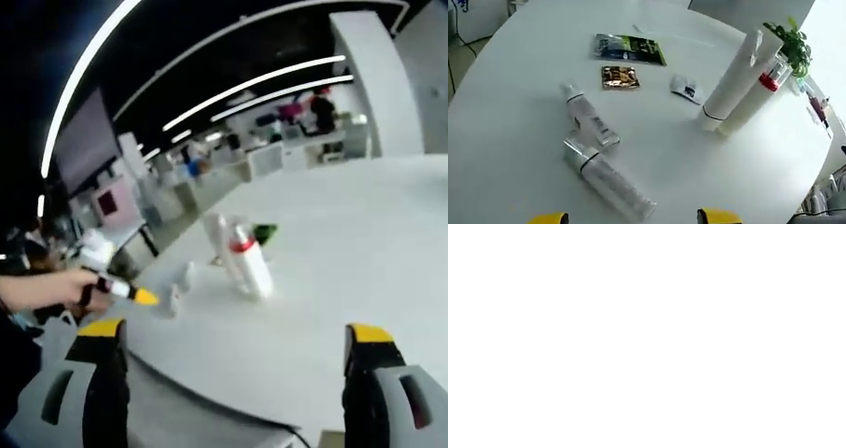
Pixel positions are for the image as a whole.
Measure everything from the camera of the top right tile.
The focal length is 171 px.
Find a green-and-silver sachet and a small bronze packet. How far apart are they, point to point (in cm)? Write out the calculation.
Green-and-silver sachet: at (629, 48), depth ≈ 35.1 cm
Small bronze packet: at (620, 77), depth ≈ 28.7 cm
Offset across the image ≈ 9.5 cm
Depth offset = 35.1 - 28.7 = 6.4 cm
Total distance = √(offset across the image² + depth offset²) = √(9.5² + 6.4²) = 11.5 cm
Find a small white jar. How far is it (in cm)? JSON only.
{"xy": [686, 88], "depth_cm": 31.1}
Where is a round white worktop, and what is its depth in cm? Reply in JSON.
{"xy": [509, 182], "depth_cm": 15.6}
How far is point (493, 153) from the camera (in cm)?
16.8
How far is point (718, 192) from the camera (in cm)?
20.9
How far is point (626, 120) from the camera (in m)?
0.242
